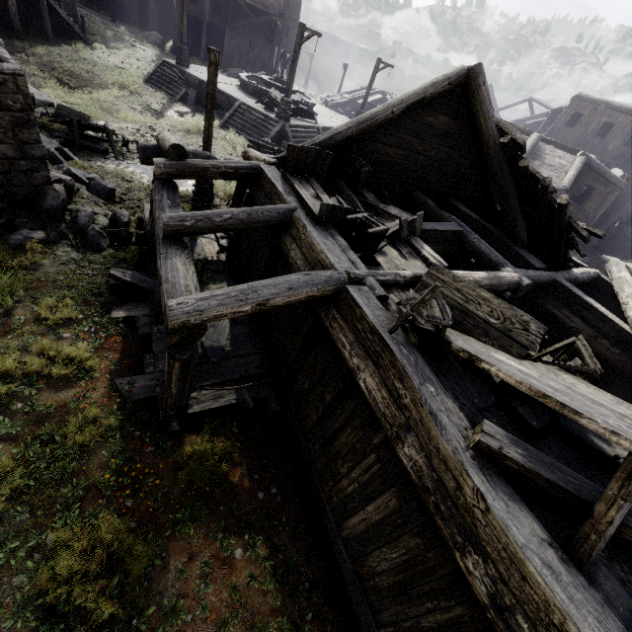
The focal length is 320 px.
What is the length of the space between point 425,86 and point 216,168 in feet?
18.0

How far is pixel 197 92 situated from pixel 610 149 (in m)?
28.6

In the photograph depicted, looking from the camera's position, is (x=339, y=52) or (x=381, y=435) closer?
(x=381, y=435)

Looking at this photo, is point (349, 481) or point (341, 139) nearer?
point (349, 481)

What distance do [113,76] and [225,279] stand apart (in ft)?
72.4

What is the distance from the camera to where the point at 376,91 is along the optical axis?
38406mm

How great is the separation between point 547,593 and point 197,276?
8174 mm

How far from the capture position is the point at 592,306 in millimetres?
7312

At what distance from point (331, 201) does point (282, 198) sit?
1012 millimetres

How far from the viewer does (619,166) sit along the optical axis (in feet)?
74.4

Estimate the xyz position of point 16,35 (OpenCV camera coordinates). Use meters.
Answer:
(-19.64, -18.41, 20.70)

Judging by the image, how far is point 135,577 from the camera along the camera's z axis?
4.06 meters

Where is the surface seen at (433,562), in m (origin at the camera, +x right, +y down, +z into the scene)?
(1.28, 2.68, 3.44)

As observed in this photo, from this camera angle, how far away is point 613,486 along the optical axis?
2504 mm

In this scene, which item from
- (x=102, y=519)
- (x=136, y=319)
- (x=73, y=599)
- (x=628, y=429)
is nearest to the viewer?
(x=628, y=429)

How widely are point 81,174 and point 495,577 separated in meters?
14.1

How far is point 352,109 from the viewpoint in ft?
131

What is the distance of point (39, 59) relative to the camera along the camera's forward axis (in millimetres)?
19781

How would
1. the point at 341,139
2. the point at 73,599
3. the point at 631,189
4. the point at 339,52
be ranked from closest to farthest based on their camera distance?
the point at 73,599, the point at 341,139, the point at 631,189, the point at 339,52

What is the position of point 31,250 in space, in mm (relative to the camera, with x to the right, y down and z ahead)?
(-6702, -1545, 7434)

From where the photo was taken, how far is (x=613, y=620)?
240 centimetres

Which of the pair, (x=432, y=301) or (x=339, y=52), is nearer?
(x=432, y=301)

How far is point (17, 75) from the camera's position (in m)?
6.55
